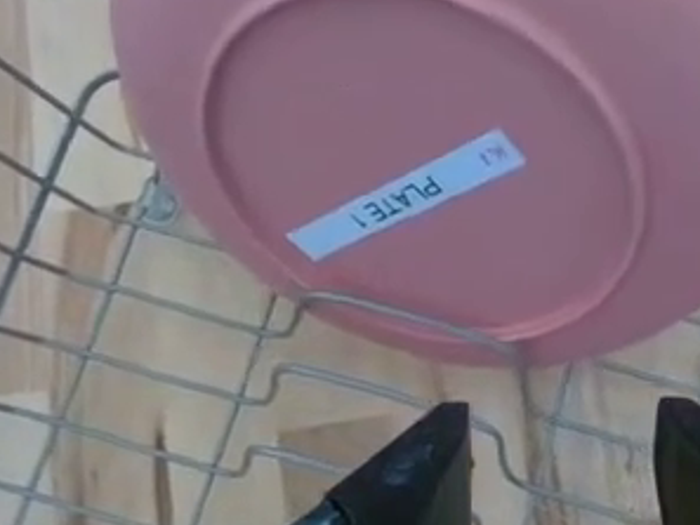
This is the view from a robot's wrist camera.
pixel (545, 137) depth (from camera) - 17.8 cm
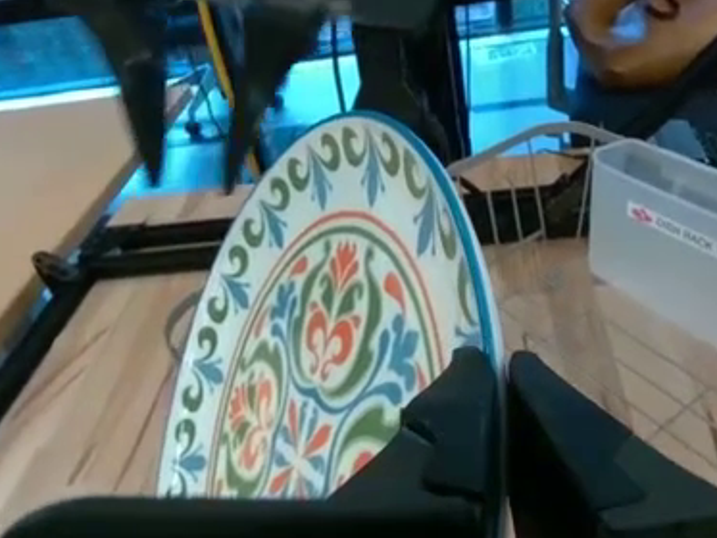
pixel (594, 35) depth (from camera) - 143.9 cm
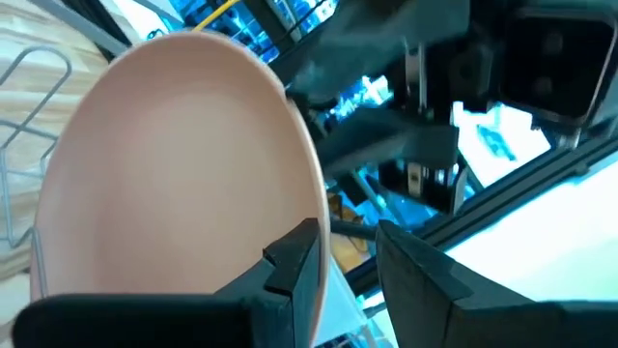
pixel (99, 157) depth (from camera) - 16.1 cm
